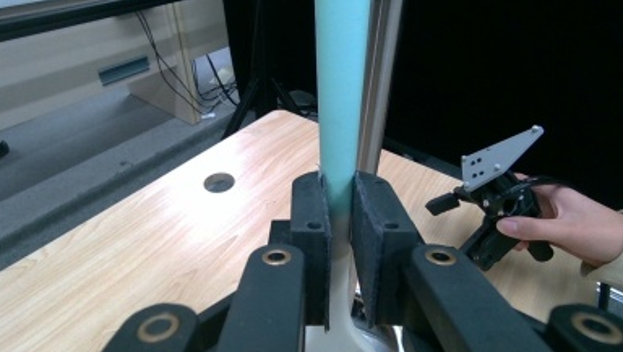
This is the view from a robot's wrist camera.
**Who's farther from the camera here, pixel [109, 268] or pixel [352, 140]? Reply in plain English.**
Pixel [109, 268] sits farther back.

**Is the separation between pixel [412, 182] and the camera under 200 millimeters? Return a boolean.**
false

**Pixel [159, 67] is less than 1000 millimeters from camera, true? Return a boolean.**
false

**How far does the camera sit from pixel [10, 176], in millimeters? Reply in plain English.**
1510 millimeters from the camera.

